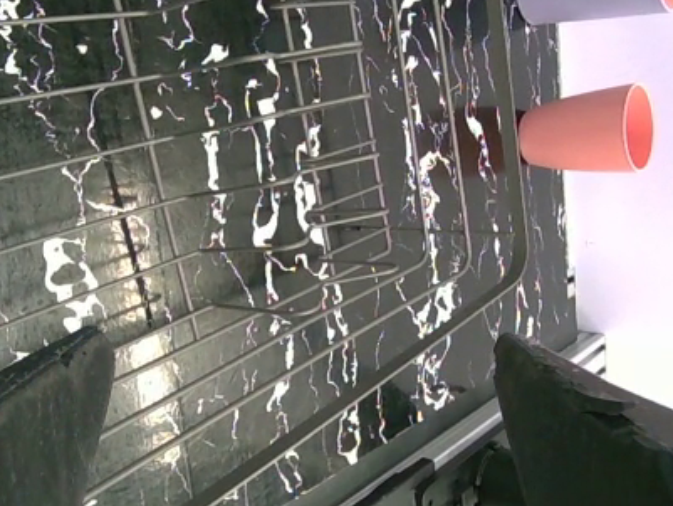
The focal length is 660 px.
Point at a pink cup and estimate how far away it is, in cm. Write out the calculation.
Position in the image: (598, 131)
Edges: (586, 93), (586, 170)
Apparent span = 170 - 93 = 77 px
Physical span ≈ 6.9 cm
Depth = focal length · physical span / apparent span = 660 · 6.9 / 77 = 59.1 cm
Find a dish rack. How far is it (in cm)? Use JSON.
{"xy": [202, 199], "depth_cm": 37.3}
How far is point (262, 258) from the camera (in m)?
0.407
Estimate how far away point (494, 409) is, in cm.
62.5
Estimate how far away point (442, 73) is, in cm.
53.2
